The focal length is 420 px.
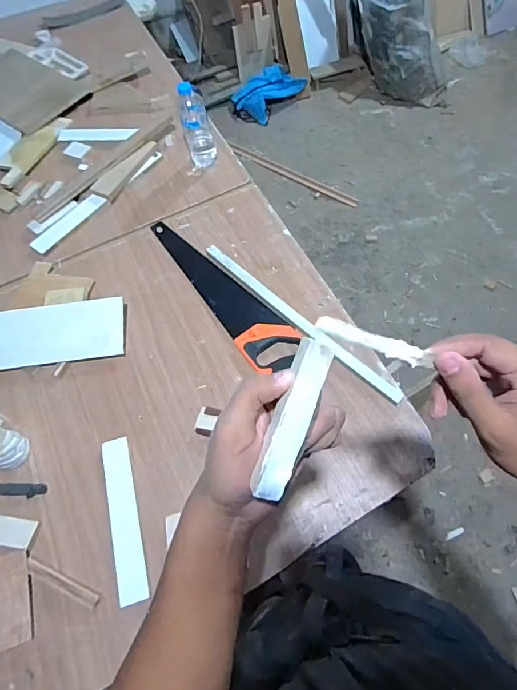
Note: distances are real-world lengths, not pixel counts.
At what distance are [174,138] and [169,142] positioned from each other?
1.8 centimetres

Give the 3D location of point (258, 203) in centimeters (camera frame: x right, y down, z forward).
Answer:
(0.4, -36.3, 104.1)

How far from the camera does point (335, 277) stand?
1.793 metres

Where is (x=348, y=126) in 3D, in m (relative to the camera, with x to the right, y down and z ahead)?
(0.514, -1.257, 2.250)

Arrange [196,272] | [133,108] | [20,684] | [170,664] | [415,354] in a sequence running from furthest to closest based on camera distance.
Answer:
[133,108] > [196,272] > [20,684] > [170,664] > [415,354]

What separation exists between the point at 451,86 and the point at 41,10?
6.839 ft

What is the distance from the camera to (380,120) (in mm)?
2226

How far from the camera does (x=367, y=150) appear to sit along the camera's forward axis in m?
2.141

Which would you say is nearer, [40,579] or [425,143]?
[40,579]

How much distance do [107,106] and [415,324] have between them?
1.332 meters

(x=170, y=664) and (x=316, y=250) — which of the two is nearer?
(x=170, y=664)

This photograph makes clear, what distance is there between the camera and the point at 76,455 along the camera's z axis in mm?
852

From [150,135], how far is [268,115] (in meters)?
1.374

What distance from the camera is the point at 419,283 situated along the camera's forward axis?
1.732 meters

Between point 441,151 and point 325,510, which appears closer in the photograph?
point 325,510

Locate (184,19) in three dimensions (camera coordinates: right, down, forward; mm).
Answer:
(-413, -1858, 2296)

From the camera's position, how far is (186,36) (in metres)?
2.339

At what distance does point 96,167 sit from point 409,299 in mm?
1251

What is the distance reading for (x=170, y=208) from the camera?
1.072 metres

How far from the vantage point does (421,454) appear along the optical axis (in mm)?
757

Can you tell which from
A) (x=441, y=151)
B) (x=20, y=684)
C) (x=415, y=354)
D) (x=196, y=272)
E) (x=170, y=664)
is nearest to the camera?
(x=415, y=354)

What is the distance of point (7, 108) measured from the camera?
4.174 feet

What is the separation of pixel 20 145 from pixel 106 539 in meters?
1.053
